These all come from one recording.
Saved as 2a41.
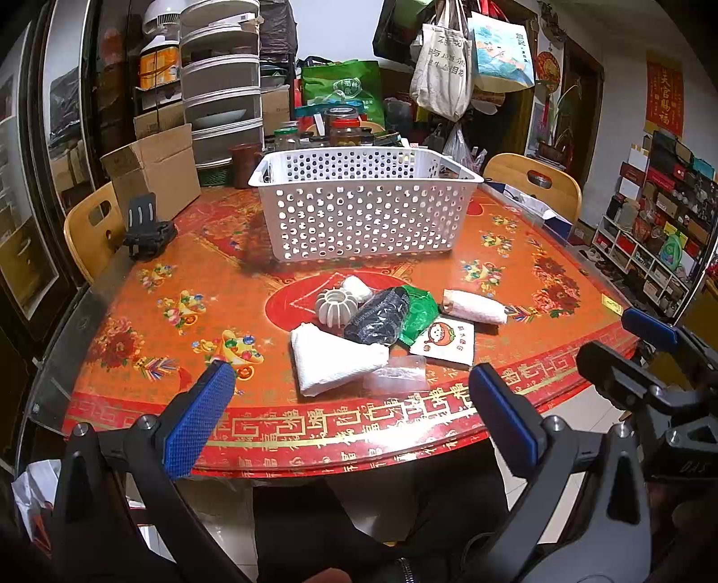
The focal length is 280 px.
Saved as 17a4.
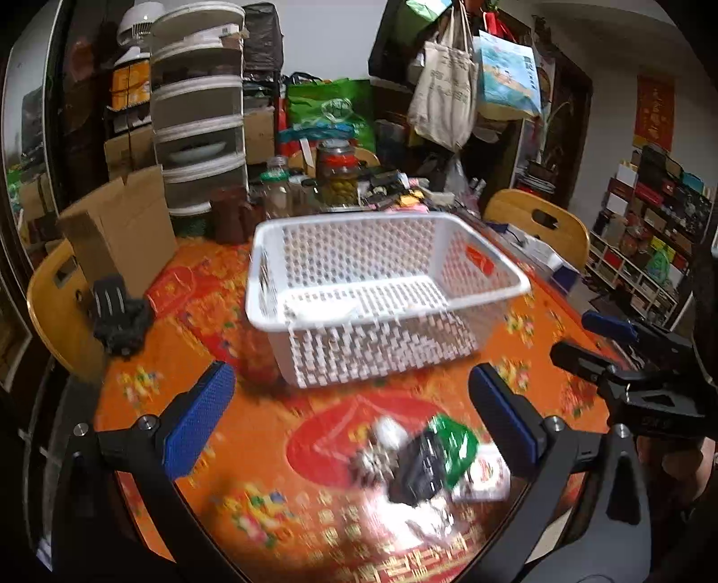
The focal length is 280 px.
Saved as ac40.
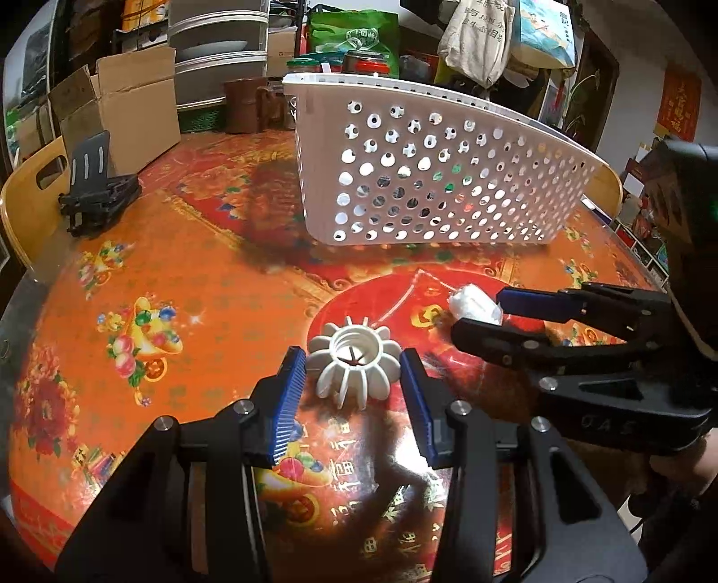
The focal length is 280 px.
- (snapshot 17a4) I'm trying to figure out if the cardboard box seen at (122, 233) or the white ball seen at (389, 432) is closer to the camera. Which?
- the white ball
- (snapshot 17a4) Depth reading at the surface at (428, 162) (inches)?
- Its depth is about 41.5 inches.
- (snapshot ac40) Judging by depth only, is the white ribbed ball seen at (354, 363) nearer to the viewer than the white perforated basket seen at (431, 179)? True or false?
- true
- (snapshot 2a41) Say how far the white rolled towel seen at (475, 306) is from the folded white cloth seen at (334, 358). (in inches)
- Approximately 6.4 inches.
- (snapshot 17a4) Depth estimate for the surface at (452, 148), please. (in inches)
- It's 34.0 inches away.
